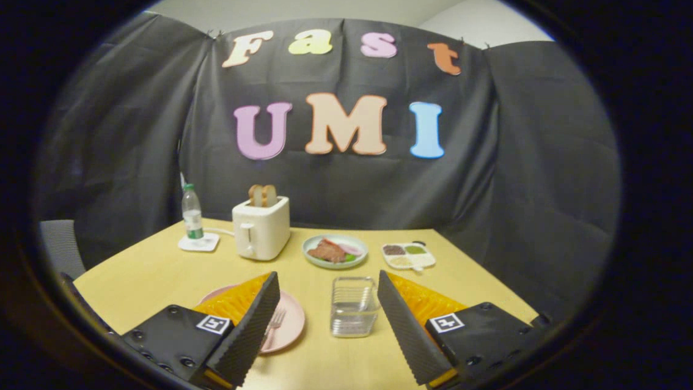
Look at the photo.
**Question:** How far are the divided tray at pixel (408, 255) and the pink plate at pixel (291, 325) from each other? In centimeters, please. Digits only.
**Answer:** 40.9

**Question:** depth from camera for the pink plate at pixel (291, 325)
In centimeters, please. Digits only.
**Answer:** 27.4

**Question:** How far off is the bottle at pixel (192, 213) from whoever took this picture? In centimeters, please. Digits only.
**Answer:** 48.0

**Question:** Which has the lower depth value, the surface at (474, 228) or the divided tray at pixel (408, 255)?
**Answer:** divided tray at pixel (408, 255)

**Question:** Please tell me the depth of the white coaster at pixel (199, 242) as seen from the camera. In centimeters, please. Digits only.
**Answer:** 50.9

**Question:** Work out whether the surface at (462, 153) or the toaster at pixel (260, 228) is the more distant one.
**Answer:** surface at (462, 153)

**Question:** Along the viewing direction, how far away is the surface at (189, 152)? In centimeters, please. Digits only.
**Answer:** 79.5

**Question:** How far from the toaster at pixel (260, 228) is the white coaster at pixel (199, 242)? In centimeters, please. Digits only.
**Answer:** 27.0

